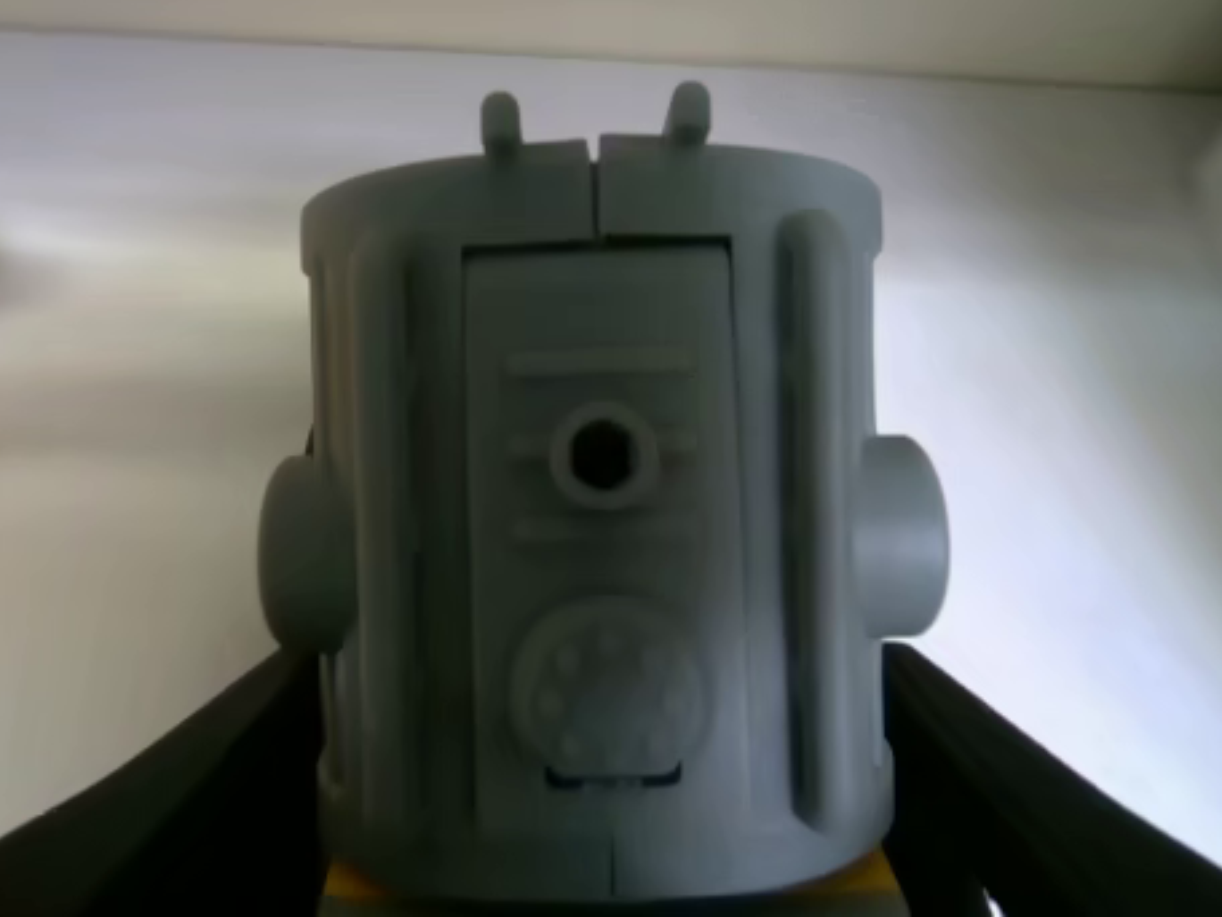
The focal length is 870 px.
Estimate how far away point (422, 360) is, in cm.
6.5
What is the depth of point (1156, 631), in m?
0.138
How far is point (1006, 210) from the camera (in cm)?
17.8
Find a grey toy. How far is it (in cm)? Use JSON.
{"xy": [606, 529], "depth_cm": 6.3}
